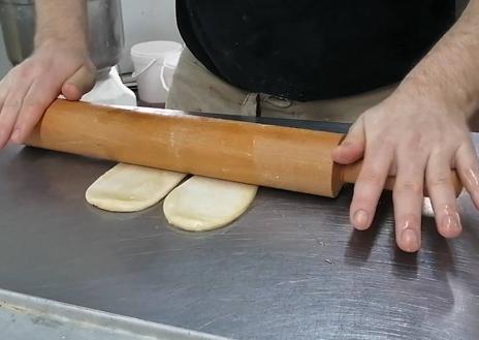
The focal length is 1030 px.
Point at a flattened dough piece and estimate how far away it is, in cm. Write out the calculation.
Location: (131, 187)
Edges: (85, 195), (184, 177)
Span in pixels = sqrt((184 - 85)^2 + (195 - 177)^2) = 101 px
Actual span: about 10.4 cm
Depth = focal length * actual span / span in pixels = 1030 * 10.4 / 101 = 106.1 cm
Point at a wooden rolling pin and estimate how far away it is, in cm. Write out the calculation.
Location: (197, 146)
Edges: (39, 124), (457, 183)
Span in pixels = sqrt((457 - 39)^2 + (183 - 124)^2) = 422 px
Actual span: about 43.2 cm
Depth = focal length * actual span / span in pixels = 1030 * 43.2 / 422 = 105.4 cm
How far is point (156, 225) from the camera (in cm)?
101.8
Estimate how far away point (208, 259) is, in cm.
96.5
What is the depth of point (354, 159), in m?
1.008
